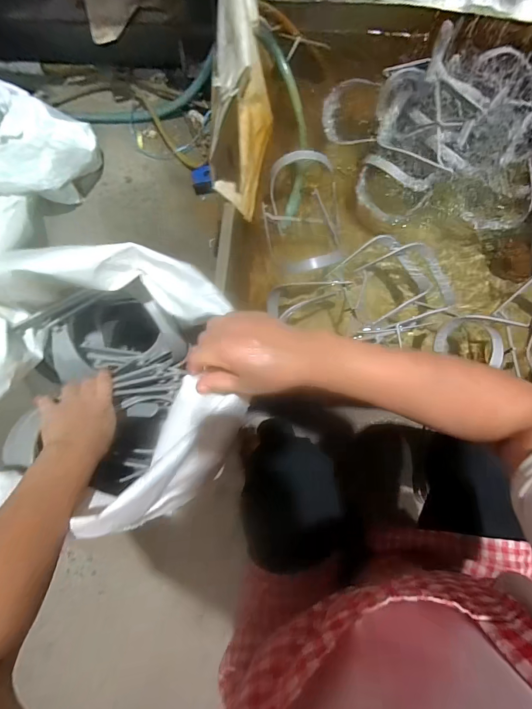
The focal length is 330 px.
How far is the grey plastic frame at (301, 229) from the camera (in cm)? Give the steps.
Endpoints: (294, 150), (307, 278)
Physical span ≈ 30.2 cm
Span in the image = √((307 − 294)² + (278 − 150)²) = 129 px
Distance from the camera = focal length × physical span / span in the image = 330 × 30.2 / 129 = 77.3 cm
